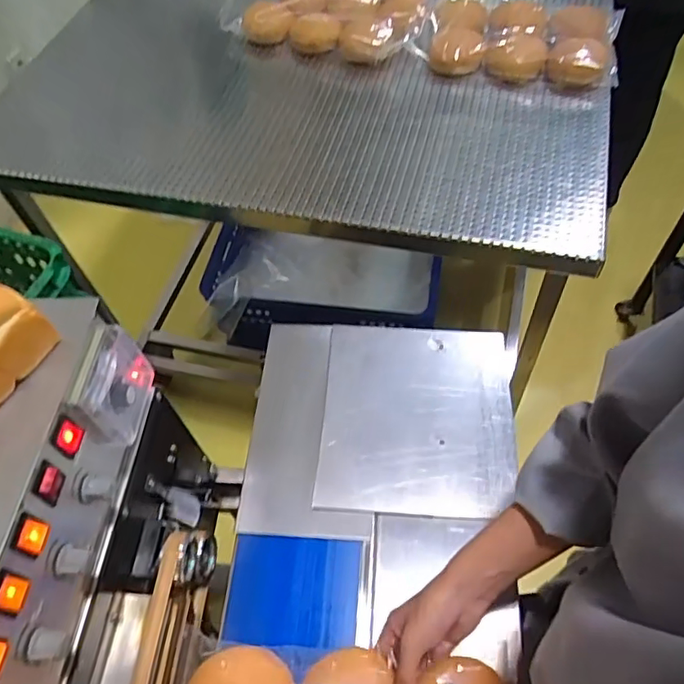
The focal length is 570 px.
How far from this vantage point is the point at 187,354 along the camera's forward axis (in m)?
1.547

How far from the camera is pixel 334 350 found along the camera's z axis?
737 mm

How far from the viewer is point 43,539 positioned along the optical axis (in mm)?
409

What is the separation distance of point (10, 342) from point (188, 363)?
1103 millimetres

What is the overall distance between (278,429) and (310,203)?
1.126 feet

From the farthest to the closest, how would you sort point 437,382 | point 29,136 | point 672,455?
point 29,136
point 437,382
point 672,455

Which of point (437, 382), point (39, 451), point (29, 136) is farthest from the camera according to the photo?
point (29, 136)

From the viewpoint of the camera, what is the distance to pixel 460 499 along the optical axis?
62.2cm

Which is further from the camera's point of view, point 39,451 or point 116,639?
point 116,639

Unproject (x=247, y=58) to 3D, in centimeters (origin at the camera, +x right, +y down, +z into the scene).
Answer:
(-18.4, -55.0, 112.0)

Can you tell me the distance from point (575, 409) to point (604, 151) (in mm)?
514

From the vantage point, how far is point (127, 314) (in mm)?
1589

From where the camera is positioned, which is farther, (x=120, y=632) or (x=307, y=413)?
(x=307, y=413)

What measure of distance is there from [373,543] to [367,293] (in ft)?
3.339

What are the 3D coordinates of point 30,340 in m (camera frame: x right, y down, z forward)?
(-0.231, -0.001, 0.430)

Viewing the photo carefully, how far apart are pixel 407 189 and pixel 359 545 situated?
1.598 feet

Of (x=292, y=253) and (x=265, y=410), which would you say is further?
(x=292, y=253)

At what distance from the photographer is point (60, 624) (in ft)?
1.370

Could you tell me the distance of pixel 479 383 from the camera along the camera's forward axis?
2.369 feet

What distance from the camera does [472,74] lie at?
937 mm

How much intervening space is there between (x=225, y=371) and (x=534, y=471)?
112.0cm

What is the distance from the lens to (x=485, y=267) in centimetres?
130.1

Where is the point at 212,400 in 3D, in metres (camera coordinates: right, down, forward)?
(-0.358, 0.163, 1.582)
